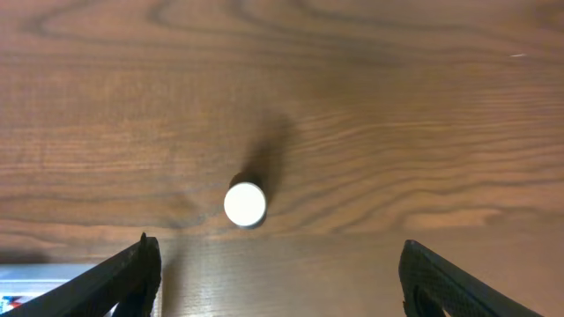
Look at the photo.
I want to know the distance between the gripper fingertips and the white cap.
A) 6.2 cm
B) 1.7 cm
C) 11.7 cm
D) 3.3 cm
Answer: C) 11.7 cm
